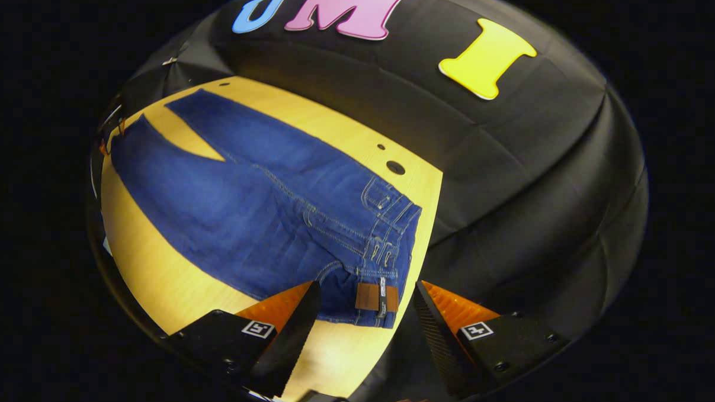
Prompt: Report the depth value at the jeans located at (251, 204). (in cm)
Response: 26.3

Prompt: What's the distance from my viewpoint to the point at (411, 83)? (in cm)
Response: 38.9

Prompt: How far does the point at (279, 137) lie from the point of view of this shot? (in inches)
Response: 15.0

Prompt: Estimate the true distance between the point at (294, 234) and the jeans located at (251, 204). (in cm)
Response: 8.8

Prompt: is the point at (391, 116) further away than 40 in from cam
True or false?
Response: False

